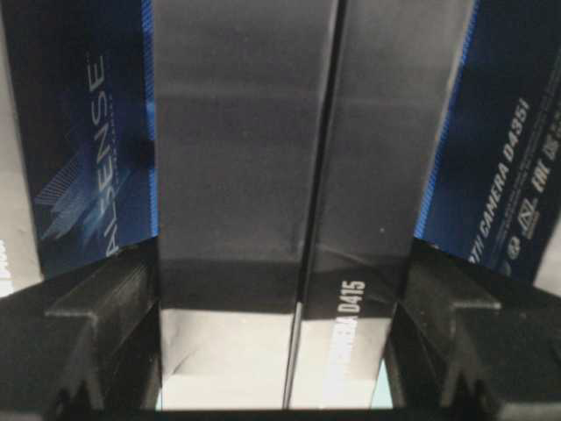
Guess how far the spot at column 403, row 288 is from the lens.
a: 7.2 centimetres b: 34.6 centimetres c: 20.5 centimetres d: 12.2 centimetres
d: 12.2 centimetres
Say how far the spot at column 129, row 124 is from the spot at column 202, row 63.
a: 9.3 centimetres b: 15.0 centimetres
a: 9.3 centimetres
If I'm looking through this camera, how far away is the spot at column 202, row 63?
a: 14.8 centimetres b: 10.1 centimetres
b: 10.1 centimetres
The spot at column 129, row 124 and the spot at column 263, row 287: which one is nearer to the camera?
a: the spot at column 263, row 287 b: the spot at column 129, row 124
a: the spot at column 263, row 287
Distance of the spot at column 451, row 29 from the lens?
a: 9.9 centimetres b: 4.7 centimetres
a: 9.9 centimetres
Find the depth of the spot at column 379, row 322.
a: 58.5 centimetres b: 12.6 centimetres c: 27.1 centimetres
b: 12.6 centimetres
